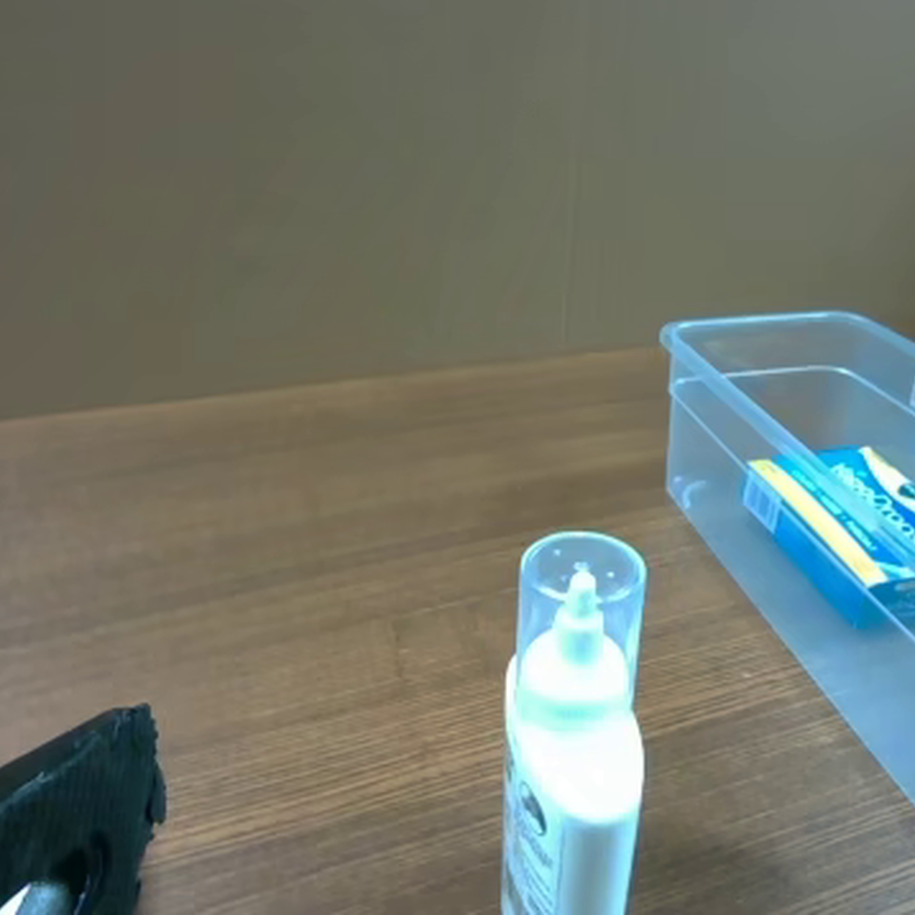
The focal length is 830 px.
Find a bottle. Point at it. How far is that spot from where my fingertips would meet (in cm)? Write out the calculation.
Where the fingertips would meet: pixel (556, 750), depth ≈ 9.5 cm
Bottle: pixel (581, 581), depth ≈ 19.0 cm
Forward = object depth - fingertip depth = 19.0 - 9.5 = 9.5 cm
Right of the fingertips ≈ 0.5 cm
Down from the fingertips ≈ -0.5 cm
Total distance = √(forward² + right² + down²) = √(9.5² + 0.5² + (-0.5)²) = 9.5 cm
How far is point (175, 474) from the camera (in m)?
0.491
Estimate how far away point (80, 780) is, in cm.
8.0
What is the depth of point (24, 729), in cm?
32.2
